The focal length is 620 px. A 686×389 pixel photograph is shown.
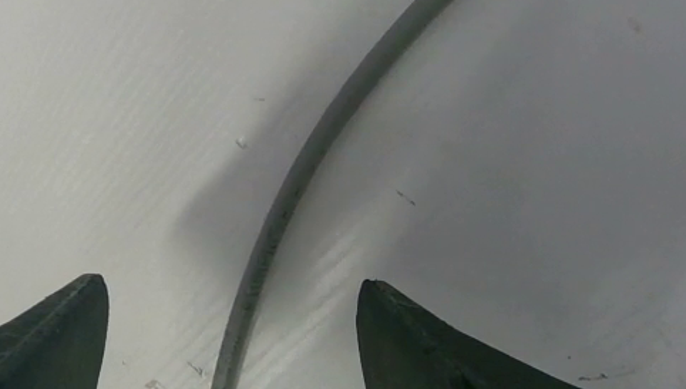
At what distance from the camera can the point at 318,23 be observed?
15.3 centimetres

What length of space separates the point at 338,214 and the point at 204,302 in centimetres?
4.7

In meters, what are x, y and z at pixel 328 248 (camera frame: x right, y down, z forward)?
(-0.004, 0.014, 0.162)

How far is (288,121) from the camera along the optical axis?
158 millimetres

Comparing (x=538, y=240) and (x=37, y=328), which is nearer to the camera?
(x=37, y=328)

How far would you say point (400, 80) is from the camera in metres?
0.152

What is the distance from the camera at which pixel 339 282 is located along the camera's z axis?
0.534ft

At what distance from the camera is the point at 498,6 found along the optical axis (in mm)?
146

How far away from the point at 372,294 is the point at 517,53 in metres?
0.063

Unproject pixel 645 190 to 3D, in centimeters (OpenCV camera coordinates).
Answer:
(6.5, -0.1, 14.7)

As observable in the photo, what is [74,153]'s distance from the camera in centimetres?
17.1

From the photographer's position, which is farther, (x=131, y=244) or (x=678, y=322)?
(x=131, y=244)

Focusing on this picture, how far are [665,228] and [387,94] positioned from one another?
0.222 feet

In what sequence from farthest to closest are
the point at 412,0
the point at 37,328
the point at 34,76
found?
1. the point at 34,76
2. the point at 412,0
3. the point at 37,328

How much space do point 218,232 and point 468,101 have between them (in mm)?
72

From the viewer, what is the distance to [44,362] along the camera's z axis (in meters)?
0.094

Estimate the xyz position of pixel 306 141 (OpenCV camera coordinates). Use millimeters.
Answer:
(-10, -13, 158)

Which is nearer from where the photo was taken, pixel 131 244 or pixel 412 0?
pixel 412 0

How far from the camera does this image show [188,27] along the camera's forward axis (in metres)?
0.159

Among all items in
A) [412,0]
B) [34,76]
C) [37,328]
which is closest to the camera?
[37,328]

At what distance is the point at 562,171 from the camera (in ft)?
0.490

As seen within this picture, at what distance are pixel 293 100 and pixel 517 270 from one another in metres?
0.068
